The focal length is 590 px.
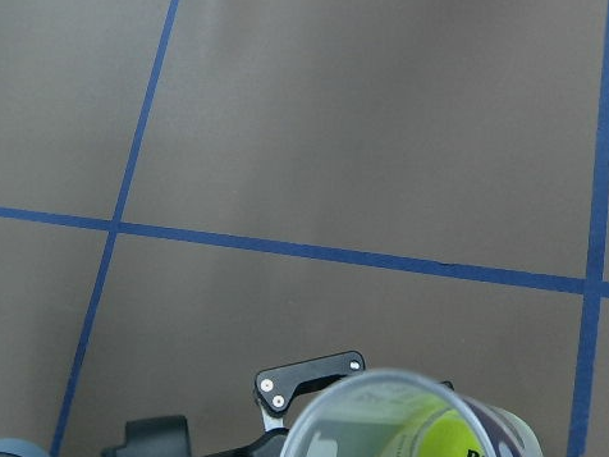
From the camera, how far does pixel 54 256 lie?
57.0 centimetres

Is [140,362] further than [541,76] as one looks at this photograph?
Yes

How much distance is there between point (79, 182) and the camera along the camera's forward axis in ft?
1.900

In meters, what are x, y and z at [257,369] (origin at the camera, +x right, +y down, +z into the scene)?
(-0.035, 0.107, 0.453)

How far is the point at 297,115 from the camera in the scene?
0.493m

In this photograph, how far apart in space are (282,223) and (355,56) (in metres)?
0.150

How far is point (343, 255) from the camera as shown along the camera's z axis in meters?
0.446

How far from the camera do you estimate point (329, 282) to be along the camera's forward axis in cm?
44.6

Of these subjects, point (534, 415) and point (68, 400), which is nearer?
point (534, 415)

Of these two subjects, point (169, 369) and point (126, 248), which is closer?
point (169, 369)

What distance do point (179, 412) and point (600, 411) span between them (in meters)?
0.304

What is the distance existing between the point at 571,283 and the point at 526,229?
0.045 meters

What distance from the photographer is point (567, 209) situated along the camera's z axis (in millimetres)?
387

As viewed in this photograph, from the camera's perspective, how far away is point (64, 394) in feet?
1.725

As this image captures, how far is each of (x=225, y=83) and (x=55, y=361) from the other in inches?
11.54

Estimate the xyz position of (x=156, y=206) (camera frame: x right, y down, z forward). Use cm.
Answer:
(-13.2, -2.0, 53.2)

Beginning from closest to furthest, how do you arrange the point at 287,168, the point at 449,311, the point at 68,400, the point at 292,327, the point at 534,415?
the point at 534,415
the point at 449,311
the point at 292,327
the point at 287,168
the point at 68,400

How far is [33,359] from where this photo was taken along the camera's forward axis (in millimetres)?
550

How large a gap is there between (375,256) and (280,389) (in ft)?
0.526

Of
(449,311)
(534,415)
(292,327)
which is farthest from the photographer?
(292,327)

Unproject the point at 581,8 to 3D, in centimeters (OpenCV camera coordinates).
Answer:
(19.9, -15.8, 41.5)

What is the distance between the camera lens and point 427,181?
0.432 metres

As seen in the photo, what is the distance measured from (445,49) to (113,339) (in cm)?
36.7
